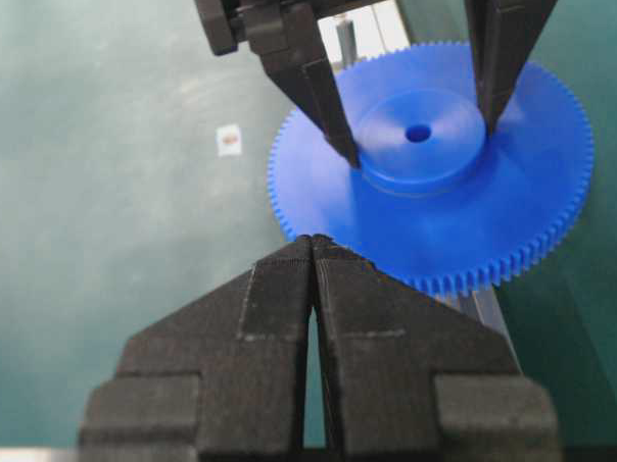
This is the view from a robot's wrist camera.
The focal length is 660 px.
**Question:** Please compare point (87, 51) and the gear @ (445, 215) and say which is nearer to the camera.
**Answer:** The gear @ (445, 215).

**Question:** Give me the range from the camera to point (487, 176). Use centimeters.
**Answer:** 26.0 centimeters.

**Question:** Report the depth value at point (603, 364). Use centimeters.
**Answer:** 32.3 centimeters.

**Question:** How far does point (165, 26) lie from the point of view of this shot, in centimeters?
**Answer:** 56.5 centimeters.

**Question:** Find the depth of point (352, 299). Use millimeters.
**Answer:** 111 millimeters.

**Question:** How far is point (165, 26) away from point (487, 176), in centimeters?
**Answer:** 39.2 centimeters.

